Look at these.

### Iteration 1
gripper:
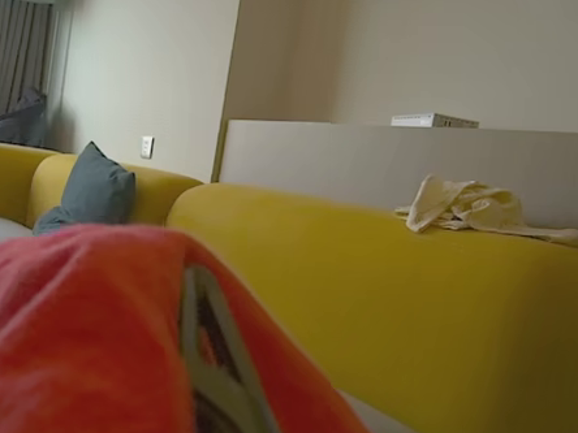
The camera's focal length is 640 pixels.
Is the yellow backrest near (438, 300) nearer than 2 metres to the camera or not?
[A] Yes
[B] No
[A] Yes
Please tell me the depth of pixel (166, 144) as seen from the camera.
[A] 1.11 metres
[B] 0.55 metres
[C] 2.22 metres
[C] 2.22 metres

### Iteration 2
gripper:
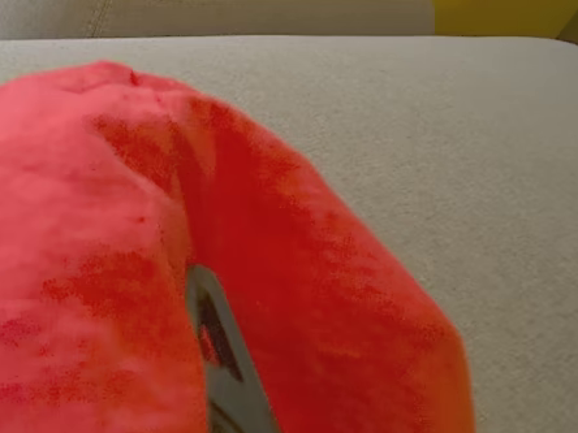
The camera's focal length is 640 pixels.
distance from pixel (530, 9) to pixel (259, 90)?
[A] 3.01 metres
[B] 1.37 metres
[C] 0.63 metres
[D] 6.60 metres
[C] 0.63 metres
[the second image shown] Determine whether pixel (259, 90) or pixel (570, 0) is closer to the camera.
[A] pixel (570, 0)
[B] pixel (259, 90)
[B] pixel (259, 90)
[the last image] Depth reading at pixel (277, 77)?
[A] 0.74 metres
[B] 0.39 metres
[B] 0.39 metres

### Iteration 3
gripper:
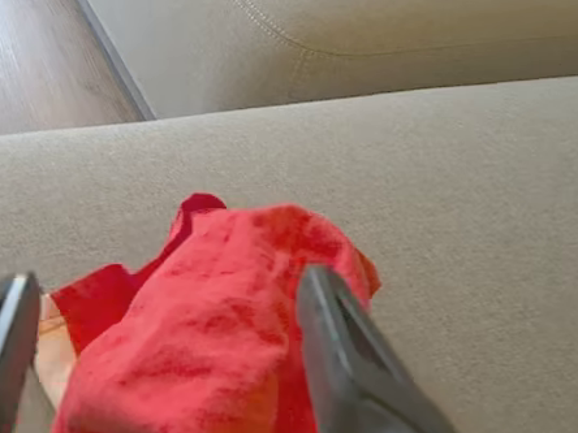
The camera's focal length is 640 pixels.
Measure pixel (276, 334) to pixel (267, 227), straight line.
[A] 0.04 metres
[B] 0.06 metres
[B] 0.06 metres
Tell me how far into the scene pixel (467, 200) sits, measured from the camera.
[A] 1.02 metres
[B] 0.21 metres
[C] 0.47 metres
[C] 0.47 metres
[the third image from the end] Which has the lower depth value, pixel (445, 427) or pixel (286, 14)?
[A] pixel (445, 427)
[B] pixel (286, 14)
[A] pixel (445, 427)
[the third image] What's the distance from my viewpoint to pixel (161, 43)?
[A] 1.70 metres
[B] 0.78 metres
[B] 0.78 metres
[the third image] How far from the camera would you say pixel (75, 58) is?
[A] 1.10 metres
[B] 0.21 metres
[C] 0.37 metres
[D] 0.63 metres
[A] 1.10 metres
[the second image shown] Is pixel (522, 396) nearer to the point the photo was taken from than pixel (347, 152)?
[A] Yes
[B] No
[A] Yes
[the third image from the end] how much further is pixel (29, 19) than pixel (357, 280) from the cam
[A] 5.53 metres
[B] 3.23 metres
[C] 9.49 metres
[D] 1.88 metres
[D] 1.88 metres
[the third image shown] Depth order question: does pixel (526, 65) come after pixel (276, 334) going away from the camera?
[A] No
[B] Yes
[B] Yes
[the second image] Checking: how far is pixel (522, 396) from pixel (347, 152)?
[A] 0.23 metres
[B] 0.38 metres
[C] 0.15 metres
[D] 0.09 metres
[C] 0.15 metres
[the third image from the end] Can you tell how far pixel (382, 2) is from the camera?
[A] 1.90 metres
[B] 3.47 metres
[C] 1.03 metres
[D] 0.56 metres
[A] 1.90 metres
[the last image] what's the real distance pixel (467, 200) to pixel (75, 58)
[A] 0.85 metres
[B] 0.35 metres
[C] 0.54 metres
[A] 0.85 metres
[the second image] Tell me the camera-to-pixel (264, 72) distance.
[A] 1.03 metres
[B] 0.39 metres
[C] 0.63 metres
[B] 0.39 metres
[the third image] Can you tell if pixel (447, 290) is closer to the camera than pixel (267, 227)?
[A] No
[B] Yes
[A] No
